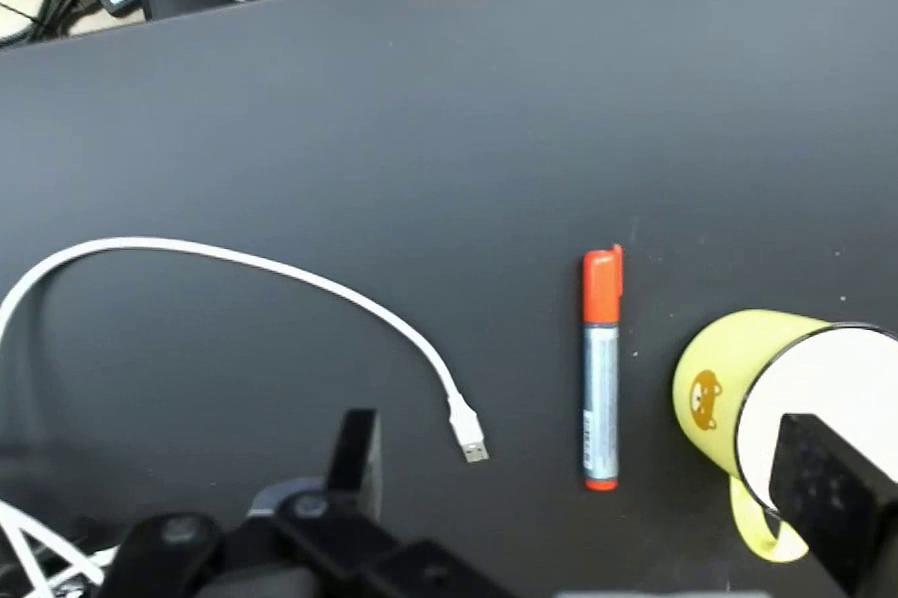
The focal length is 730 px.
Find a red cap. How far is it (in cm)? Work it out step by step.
Position in the image: (602, 263)
Opposite edges: (603, 250), (603, 323)
Apparent span = 323 - 250 = 73 px
Actual span: about 3.7 cm
Depth = focal length * actual span / apparent span = 730 * 3.7 / 73 = 37.0 cm
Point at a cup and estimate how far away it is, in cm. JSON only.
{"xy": [771, 363], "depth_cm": 31.6}
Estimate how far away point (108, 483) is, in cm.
38.5
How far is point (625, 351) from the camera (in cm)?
40.1
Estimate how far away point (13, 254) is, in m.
0.356
